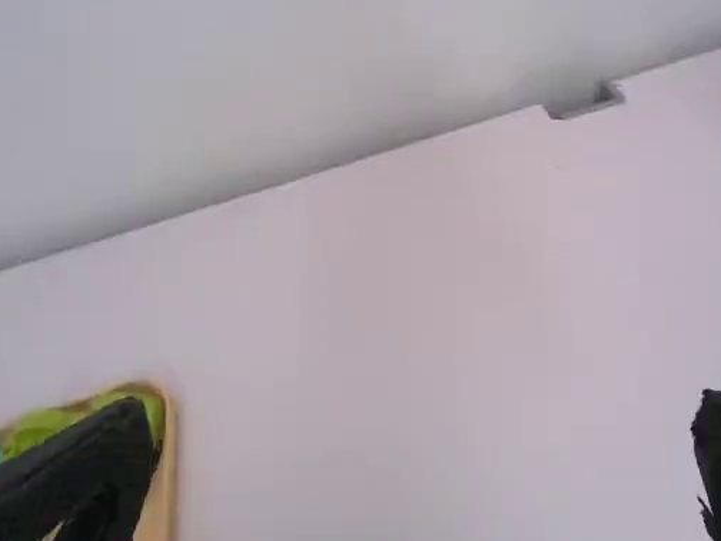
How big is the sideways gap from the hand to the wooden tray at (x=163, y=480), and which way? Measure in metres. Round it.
left 0.15

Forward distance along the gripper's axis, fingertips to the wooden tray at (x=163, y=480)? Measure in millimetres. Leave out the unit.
151

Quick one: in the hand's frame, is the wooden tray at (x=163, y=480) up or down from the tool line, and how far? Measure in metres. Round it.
down 0.20

